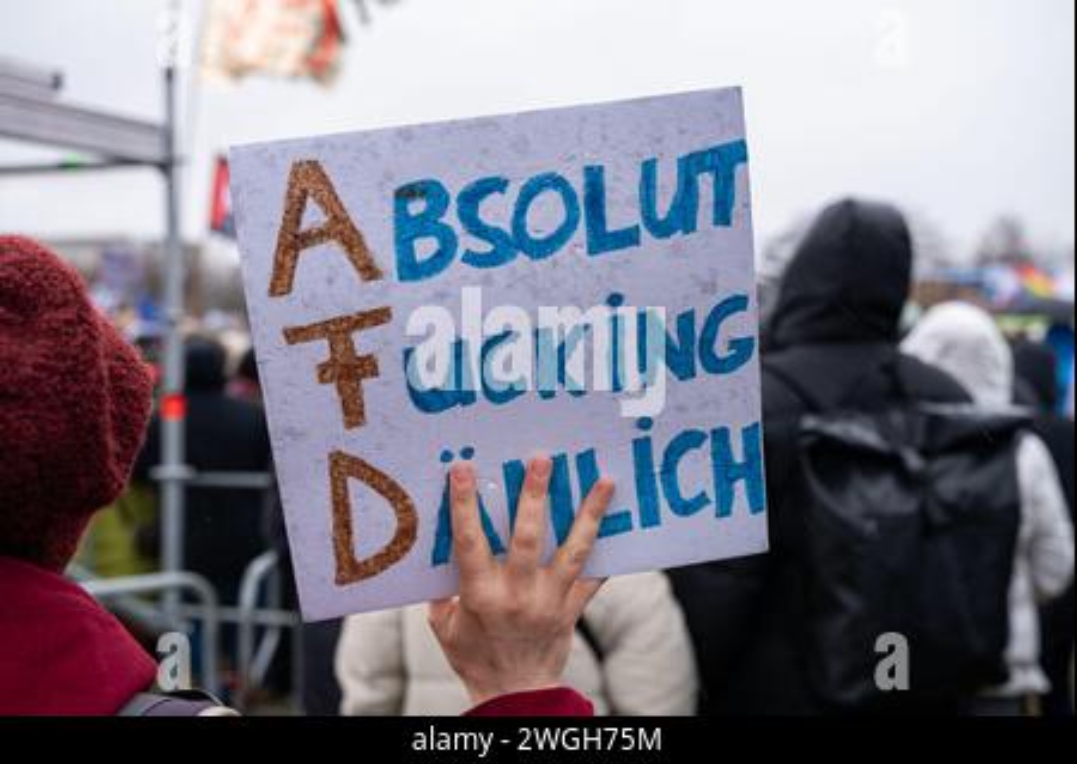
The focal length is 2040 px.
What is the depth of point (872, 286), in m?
3.26
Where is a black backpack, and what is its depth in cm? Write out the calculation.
Pixel: (905, 547)
Endpoints: (901, 358), (905, 707)
Span in pixels = √((905 − 901)² + (707 − 358)²) = 349 px
Actual span ≈ 52.7 cm
Distance from the camera = focal length × actual span ÷ span in pixels = 2040 × 52.7 ÷ 349 = 308.0 cm
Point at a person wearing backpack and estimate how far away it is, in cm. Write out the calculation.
Pixel: (838, 377)
Endpoints: (728, 712), (877, 204)
Span in pixels = √((877 − 728)² + (712 − 204)²) = 529 px
Actual span ≈ 82.5 cm
Distance from the camera = focal length × actual span ÷ span in pixels = 2040 × 82.5 ÷ 529 = 318.1 cm
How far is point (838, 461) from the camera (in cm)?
308.4
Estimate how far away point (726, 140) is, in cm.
227.8
